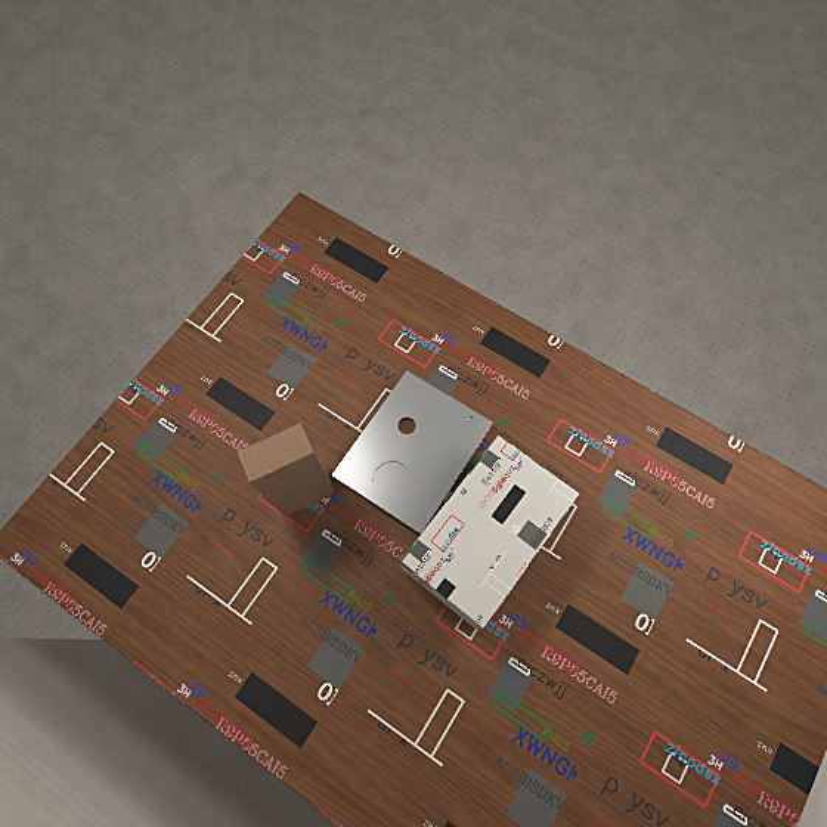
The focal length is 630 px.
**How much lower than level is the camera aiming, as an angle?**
Approx. 70 degrees.

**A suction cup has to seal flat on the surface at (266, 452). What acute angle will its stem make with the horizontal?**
Approx. 90 degrees.

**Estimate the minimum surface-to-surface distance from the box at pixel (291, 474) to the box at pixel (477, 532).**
Approx. 0.121 m.

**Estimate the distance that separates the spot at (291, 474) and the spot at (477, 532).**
Approx. 0.209 m.

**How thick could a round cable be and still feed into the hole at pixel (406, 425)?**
Approx. 0.023 m.

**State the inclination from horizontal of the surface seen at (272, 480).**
Approx. 89 degrees.

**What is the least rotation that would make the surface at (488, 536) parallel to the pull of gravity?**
Approx. 90 degrees.

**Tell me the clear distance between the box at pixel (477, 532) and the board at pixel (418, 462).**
Approx. 0.006 m.

